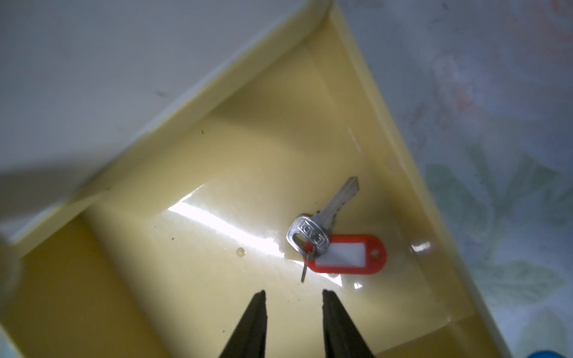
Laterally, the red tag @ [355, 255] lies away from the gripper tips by 4.0 centimeters to the right.
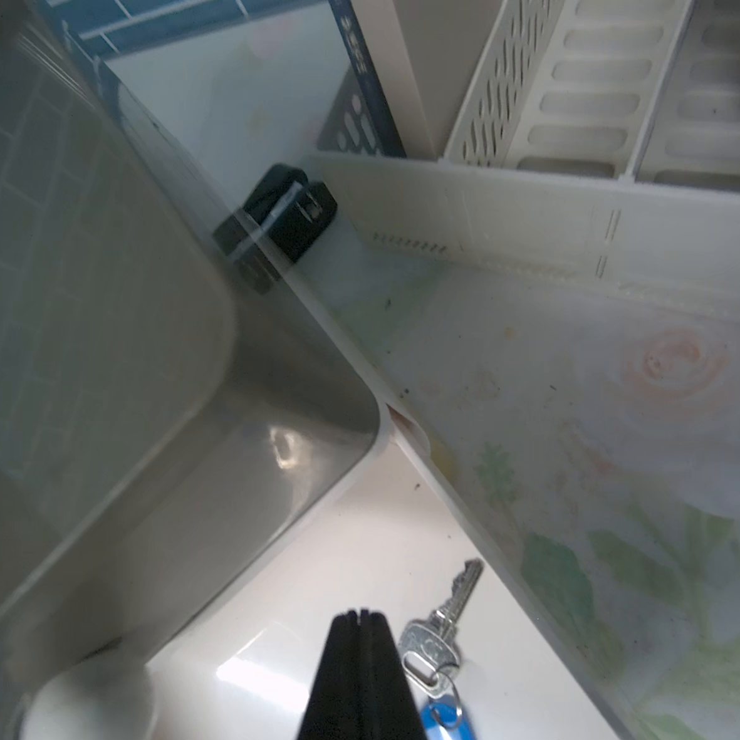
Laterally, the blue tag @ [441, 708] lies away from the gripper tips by 3.7 centimeters to the right.
